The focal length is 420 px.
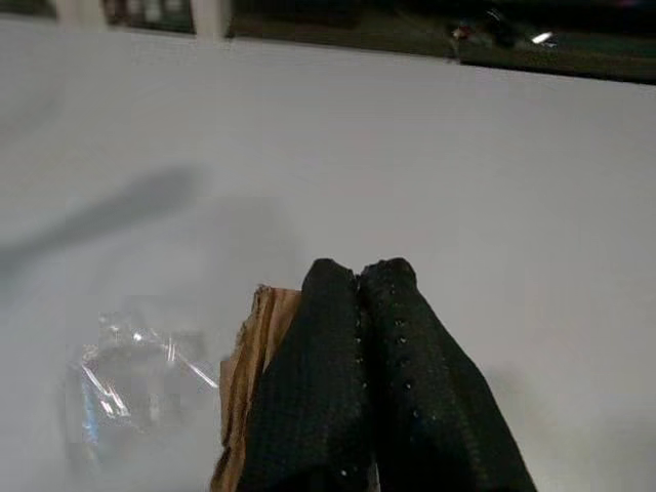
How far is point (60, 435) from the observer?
0.560ft

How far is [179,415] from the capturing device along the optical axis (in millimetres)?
177

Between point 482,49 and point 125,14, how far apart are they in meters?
0.820

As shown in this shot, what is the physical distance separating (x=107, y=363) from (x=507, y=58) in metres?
0.909

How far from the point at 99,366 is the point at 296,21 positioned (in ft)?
2.948

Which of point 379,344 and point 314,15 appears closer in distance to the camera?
point 379,344

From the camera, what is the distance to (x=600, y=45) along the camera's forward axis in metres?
0.860

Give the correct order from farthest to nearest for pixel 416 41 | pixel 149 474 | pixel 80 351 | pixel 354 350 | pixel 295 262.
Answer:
1. pixel 416 41
2. pixel 295 262
3. pixel 80 351
4. pixel 149 474
5. pixel 354 350

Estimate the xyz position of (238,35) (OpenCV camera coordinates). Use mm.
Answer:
(-206, -463, 935)

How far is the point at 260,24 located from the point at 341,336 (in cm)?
99.1

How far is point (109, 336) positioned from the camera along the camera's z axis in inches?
8.09

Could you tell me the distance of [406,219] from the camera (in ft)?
0.914

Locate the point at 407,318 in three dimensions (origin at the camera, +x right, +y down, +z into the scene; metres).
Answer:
(0.013, 0.013, 0.070)

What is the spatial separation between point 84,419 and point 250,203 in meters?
0.160

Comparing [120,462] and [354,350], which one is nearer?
[354,350]

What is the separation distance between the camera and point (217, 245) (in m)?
0.257

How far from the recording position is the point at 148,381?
188 mm

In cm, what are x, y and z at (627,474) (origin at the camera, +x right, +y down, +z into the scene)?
(11.6, 9.1, 16.4)

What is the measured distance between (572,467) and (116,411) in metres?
0.189

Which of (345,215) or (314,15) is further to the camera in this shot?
(314,15)

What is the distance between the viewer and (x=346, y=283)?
0.274 ft

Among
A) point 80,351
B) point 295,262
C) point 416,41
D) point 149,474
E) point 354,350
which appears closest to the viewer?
point 354,350

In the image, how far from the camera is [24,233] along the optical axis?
262 millimetres
